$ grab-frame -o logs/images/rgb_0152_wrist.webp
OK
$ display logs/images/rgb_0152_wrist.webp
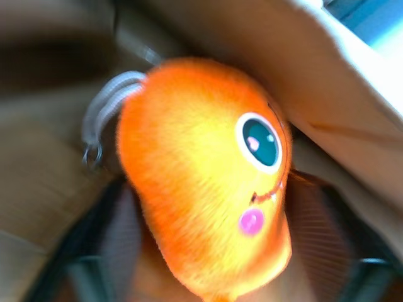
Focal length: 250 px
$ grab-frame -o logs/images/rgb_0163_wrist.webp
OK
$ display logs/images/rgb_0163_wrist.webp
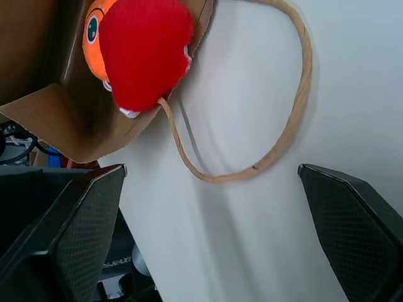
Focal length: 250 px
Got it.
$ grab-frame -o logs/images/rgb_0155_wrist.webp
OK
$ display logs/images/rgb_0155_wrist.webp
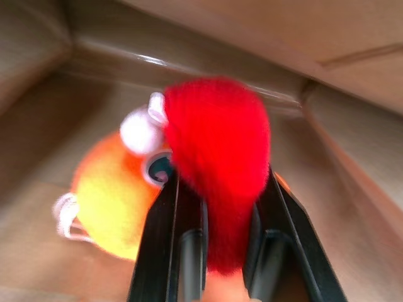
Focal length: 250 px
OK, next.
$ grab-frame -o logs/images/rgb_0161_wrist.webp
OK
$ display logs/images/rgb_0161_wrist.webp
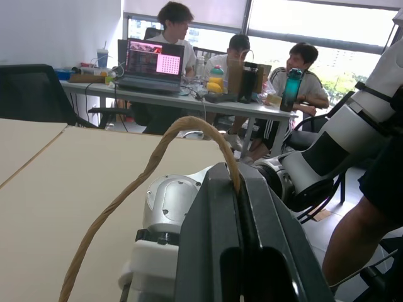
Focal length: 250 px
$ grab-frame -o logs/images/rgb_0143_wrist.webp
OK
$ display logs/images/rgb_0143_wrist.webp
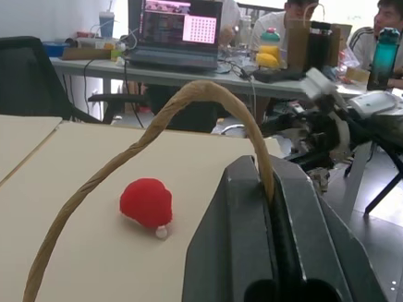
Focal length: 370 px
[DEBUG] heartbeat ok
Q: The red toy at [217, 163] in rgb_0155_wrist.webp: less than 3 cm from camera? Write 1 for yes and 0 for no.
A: 0
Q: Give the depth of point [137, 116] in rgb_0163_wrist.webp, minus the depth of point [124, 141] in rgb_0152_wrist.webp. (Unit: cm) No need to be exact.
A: 9 cm.
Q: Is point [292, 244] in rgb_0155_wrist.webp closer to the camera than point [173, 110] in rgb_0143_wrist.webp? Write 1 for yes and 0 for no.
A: 1
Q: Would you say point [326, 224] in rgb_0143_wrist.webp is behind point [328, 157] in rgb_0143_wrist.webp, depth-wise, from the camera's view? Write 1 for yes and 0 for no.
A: 0
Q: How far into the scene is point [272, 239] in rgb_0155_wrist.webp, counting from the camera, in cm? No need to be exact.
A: 6 cm.
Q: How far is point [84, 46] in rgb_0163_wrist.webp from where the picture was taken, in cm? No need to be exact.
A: 17 cm.
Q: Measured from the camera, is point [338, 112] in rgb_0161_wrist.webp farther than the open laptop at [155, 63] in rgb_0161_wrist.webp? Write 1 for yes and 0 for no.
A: 0
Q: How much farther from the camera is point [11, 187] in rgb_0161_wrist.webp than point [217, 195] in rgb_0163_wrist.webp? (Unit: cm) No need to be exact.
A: 29 cm.
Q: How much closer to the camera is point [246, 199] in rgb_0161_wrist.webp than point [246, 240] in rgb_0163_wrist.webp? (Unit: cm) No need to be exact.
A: 6 cm.
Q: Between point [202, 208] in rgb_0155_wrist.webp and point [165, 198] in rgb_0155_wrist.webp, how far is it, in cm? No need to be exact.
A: 1 cm.
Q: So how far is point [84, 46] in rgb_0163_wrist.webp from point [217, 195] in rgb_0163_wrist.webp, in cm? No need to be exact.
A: 13 cm.
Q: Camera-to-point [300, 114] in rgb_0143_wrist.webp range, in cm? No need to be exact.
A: 44 cm.
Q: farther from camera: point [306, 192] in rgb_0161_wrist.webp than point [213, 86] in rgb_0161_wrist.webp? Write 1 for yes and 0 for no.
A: 0
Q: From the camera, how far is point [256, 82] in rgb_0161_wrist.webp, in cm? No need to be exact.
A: 132 cm.
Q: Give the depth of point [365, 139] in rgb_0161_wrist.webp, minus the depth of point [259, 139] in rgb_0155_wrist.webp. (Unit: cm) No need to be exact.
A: 23 cm.
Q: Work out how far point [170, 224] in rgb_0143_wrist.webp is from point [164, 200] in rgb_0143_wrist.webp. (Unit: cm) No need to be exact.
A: 3 cm.
